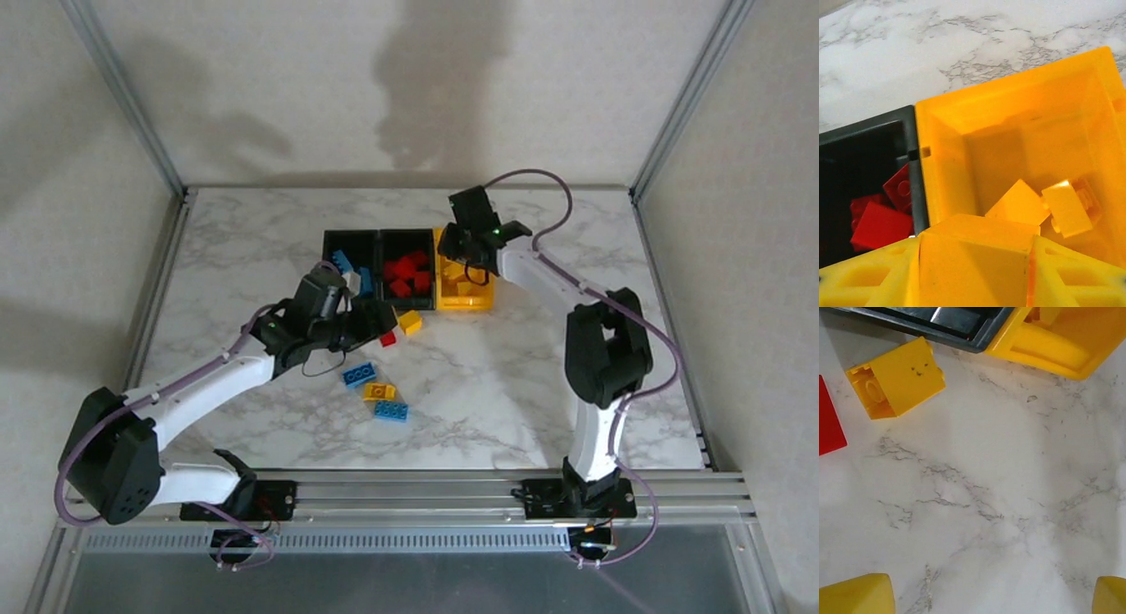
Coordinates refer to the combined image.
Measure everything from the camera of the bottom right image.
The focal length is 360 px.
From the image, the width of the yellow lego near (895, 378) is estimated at 0.032 metres.
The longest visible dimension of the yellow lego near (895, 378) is 0.049 metres.
